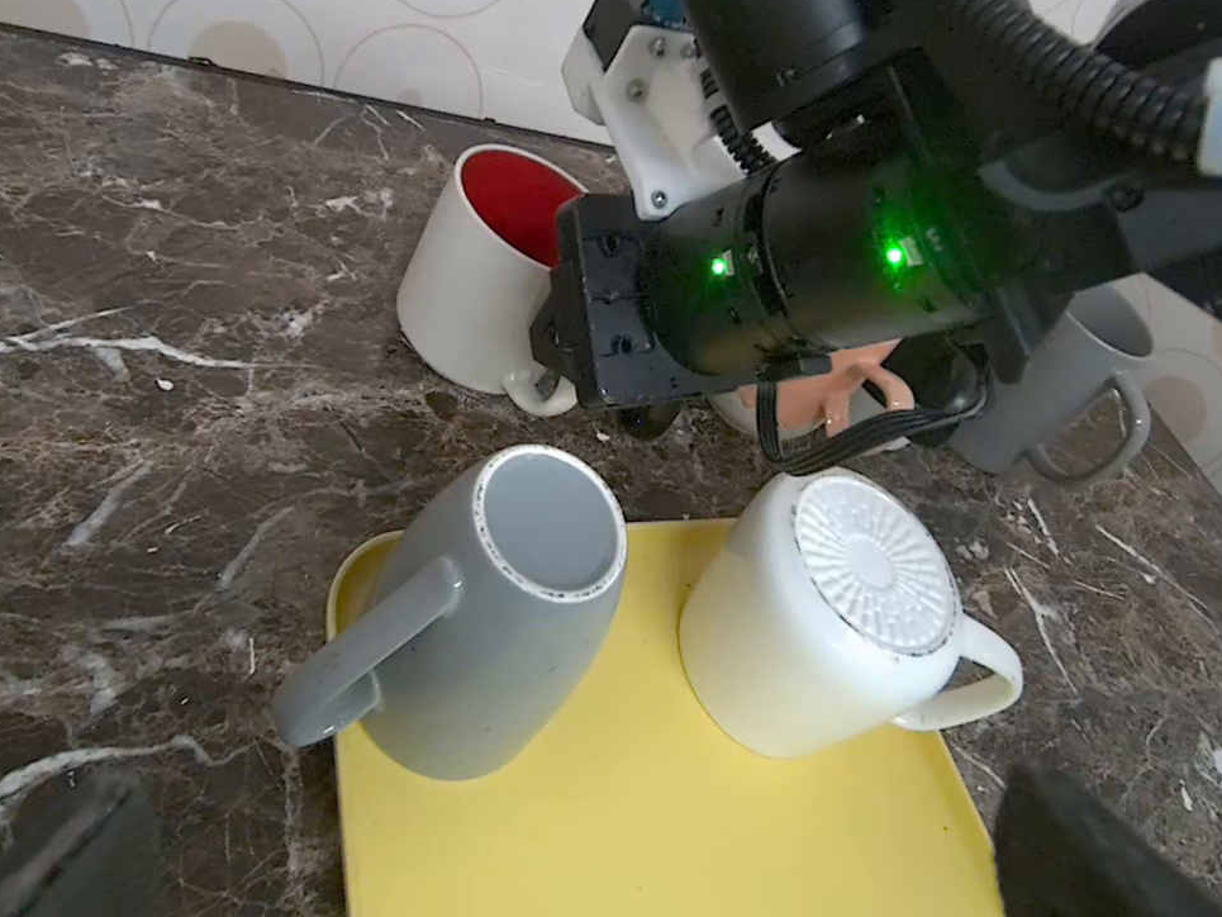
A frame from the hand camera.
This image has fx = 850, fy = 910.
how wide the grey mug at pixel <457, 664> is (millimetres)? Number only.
70

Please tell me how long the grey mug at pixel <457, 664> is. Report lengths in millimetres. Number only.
116

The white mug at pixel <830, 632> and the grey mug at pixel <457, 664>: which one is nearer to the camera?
grey mug

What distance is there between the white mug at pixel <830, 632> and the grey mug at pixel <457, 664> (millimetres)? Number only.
132

